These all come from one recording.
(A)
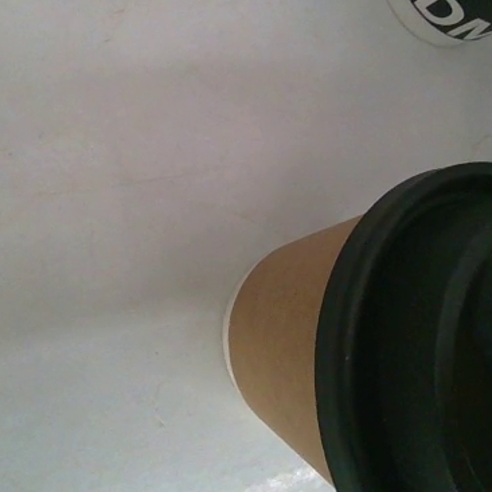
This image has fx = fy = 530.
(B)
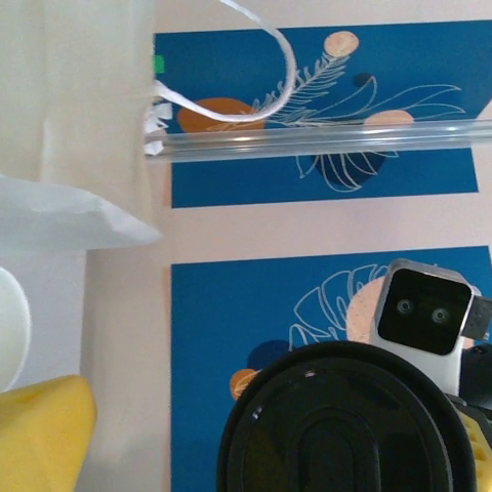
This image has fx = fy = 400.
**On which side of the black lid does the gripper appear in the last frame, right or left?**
left

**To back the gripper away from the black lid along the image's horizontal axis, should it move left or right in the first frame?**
left

